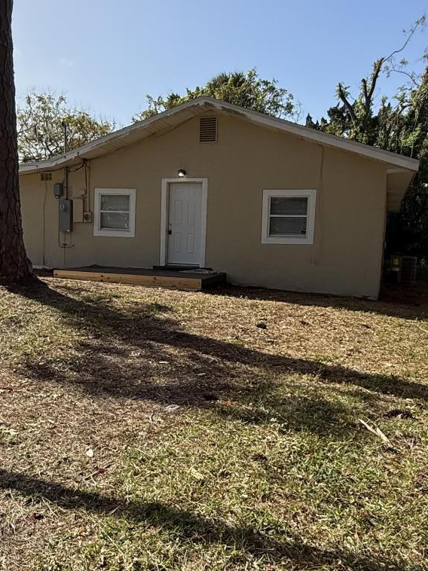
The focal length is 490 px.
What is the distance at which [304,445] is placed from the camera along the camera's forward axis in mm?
3079

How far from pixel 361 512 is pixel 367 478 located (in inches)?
13.5

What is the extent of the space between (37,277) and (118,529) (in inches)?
249

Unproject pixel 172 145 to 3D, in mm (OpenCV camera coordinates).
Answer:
(-975, -3156, 11118)

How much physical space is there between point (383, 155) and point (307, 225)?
195 centimetres

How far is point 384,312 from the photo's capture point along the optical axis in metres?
8.39

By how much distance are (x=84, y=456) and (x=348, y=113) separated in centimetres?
2325

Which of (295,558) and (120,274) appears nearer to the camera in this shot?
(295,558)

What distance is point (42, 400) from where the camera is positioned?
11.7 ft

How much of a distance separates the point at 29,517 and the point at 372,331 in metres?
5.42

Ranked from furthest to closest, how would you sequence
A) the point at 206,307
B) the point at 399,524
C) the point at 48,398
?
1. the point at 206,307
2. the point at 48,398
3. the point at 399,524

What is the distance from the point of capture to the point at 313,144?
10160mm

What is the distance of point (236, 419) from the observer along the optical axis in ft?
11.4

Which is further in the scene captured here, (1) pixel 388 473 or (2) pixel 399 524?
(1) pixel 388 473

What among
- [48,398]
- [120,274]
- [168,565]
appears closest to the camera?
[168,565]

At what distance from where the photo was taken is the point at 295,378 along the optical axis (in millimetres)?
4466

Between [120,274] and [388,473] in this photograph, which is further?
[120,274]

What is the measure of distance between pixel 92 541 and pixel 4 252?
6132 millimetres

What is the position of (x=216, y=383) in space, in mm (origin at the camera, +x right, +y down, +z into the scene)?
(2, 837, 4247)

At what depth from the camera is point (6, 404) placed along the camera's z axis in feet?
11.3

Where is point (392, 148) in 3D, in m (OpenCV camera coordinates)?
(7.58, -5.95, 22.27)

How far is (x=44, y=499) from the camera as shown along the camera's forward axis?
2.33m

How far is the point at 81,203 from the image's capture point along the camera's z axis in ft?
39.1
